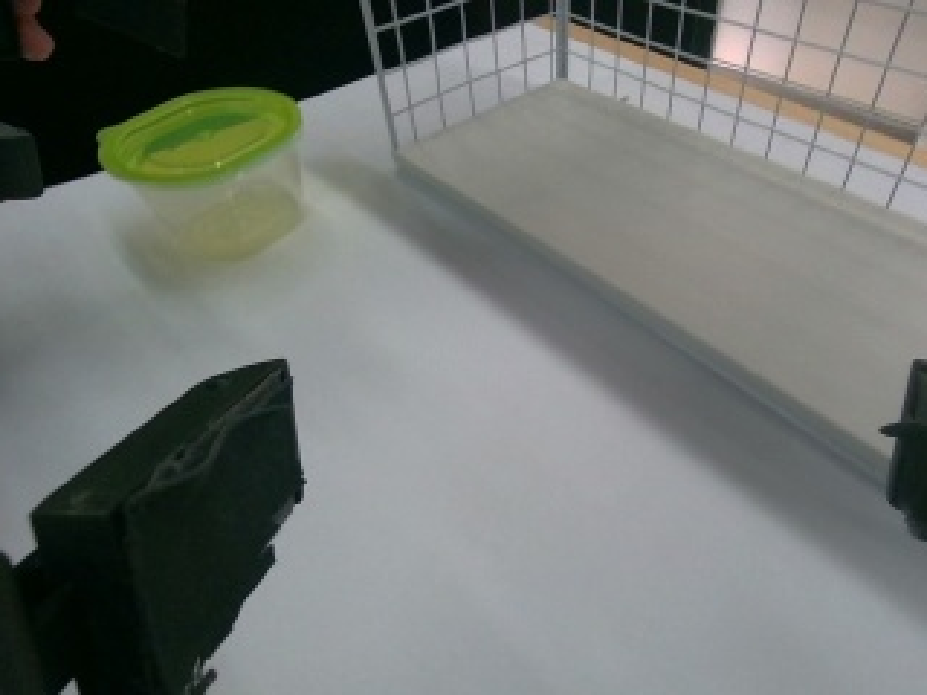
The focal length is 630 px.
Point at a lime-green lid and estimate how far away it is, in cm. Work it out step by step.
Location: (186, 143)
Opposite edges: (106, 169), (295, 106)
Size in pixels = √((295 - 106)² + (169 - 106)²) = 199 px
True size ≈ 10.2 cm
Distance from the camera = focal length · true size / size in pixels = 630 · 10.2 / 199 = 32.3 cm
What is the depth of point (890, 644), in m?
0.203
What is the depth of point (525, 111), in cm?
43.3
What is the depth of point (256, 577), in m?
0.077
